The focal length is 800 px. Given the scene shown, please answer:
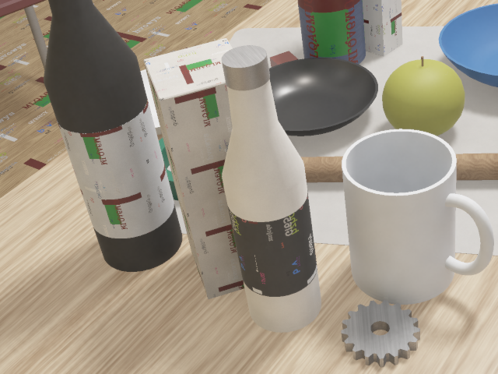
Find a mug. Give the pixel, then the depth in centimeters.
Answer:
(410,224), 59.1 centimeters

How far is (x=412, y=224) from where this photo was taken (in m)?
0.591

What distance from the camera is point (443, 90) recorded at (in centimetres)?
76.9

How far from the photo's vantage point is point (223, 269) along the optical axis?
663 mm

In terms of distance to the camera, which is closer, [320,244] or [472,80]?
[320,244]

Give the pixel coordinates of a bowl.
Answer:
(320, 94)

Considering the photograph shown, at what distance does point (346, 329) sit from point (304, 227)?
9.1 centimetres

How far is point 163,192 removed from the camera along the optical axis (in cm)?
69.4

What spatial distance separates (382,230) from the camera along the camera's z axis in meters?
0.600

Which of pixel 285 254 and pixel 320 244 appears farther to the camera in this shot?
pixel 320 244

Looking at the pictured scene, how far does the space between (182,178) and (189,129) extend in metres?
0.041

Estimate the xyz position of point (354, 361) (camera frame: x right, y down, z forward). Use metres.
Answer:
(0.079, 0.132, 0.604)

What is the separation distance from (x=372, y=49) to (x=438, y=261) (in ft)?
1.358

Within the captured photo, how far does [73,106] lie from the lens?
61.7 centimetres

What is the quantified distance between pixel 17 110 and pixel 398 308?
2028mm

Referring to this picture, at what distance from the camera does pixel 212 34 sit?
266.9 centimetres

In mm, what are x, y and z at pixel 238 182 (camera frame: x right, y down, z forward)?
(-7, -3, 558)

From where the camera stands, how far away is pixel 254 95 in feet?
1.720

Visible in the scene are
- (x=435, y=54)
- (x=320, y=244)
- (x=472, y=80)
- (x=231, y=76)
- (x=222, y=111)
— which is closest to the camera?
(x=231, y=76)
